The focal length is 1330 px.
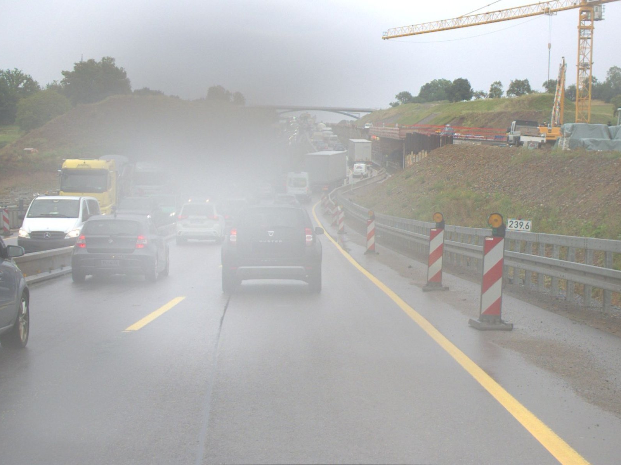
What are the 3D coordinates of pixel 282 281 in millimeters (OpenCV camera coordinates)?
(-482, 841, 23212)

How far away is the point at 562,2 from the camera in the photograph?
55.3ft

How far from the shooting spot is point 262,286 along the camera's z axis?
23080 millimetres

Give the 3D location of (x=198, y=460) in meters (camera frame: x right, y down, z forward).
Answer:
(-0.69, 1.39, 8.13)

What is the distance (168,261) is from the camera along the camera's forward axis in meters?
26.5

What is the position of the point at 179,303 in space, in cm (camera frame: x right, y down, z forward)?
(-208, 111, 2109)

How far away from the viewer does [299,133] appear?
23.0 metres

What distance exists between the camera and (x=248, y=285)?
75.5ft

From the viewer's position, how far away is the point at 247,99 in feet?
75.4

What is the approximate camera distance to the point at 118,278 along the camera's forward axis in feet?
86.0

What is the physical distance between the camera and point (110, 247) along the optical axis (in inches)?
1029

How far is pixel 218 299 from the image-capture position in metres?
22.8
